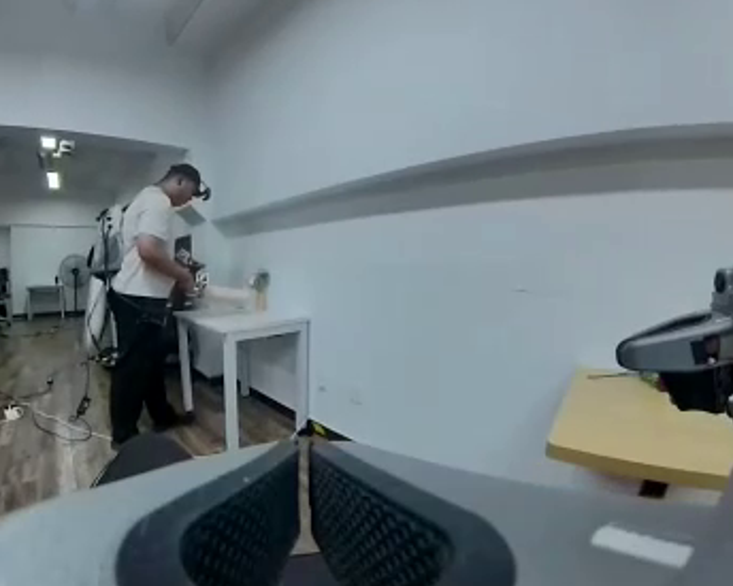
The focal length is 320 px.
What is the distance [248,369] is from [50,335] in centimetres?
432.6

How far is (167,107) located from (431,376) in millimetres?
2951

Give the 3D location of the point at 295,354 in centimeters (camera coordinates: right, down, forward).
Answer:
(-47.2, 42.1, 210.5)

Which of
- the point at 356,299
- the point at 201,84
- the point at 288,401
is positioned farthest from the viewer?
the point at 201,84

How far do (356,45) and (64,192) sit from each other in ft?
21.407

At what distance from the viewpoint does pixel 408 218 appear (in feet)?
5.048

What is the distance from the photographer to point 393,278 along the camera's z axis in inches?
63.67

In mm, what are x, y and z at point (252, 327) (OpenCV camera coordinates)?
(-630, 195, 1709)

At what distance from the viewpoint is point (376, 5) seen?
1.351 metres

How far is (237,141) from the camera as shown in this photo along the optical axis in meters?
2.221

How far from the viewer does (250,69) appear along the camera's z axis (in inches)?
81.59

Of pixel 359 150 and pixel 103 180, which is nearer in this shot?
pixel 359 150

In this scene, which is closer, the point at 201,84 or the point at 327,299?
the point at 327,299

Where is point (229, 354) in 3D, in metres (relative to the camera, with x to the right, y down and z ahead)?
(-0.724, 0.338, 1.593)

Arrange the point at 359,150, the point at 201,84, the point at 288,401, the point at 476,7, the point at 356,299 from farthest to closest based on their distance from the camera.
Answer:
the point at 201,84 > the point at 288,401 > the point at 356,299 > the point at 359,150 > the point at 476,7

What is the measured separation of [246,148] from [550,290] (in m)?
2.133

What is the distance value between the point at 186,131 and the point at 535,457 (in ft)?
10.955

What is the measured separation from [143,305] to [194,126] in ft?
6.269

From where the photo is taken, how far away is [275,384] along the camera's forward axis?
2.276 m

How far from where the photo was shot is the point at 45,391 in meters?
1.926

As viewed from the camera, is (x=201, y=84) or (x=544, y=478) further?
(x=201, y=84)

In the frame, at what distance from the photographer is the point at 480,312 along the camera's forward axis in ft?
4.429

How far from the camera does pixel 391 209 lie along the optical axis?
1.593m
